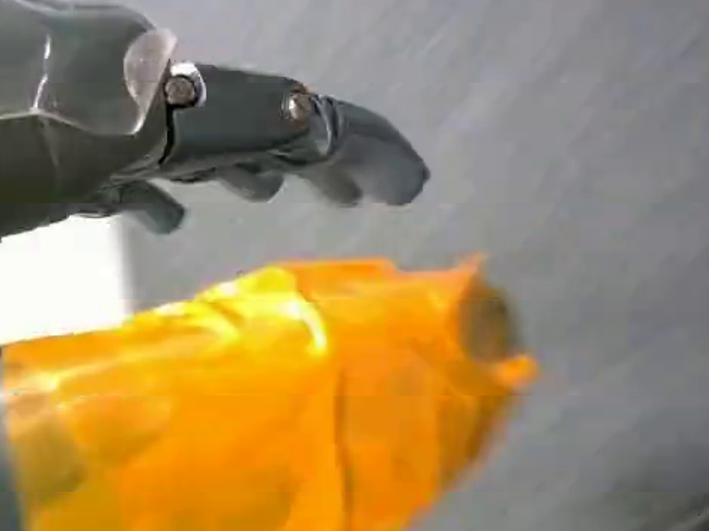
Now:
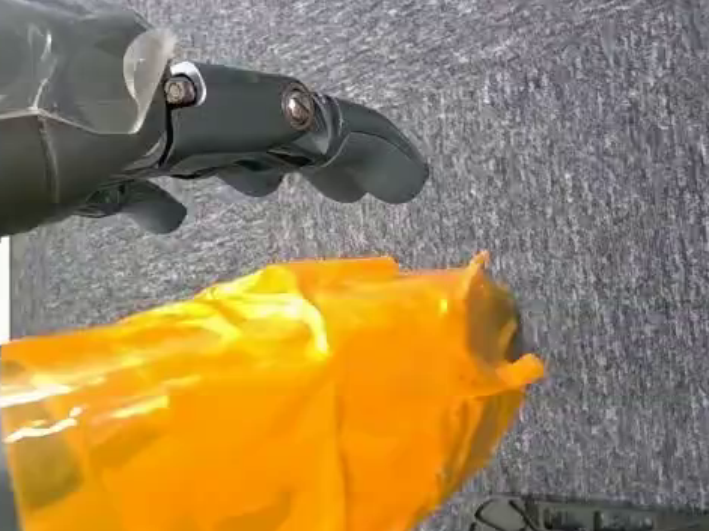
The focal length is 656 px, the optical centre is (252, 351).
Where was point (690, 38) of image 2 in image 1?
out of view
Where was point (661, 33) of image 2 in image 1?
out of view
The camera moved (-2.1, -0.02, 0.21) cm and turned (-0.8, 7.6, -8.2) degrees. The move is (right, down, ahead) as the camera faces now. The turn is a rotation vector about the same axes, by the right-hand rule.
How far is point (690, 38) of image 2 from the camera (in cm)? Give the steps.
Match in image 1: out of view, so can't triangulate
Depth ≈ 48.2 cm
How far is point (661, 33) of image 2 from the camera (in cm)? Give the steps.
Match in image 1: out of view, so can't triangulate
Depth ≈ 49.5 cm
